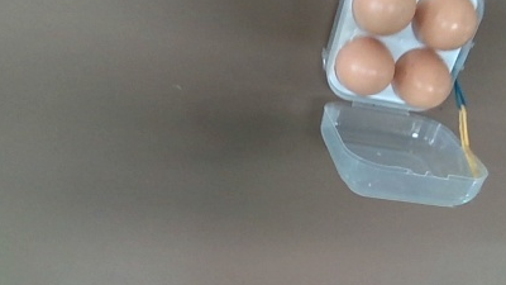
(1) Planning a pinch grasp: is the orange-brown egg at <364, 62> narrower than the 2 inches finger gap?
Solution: yes
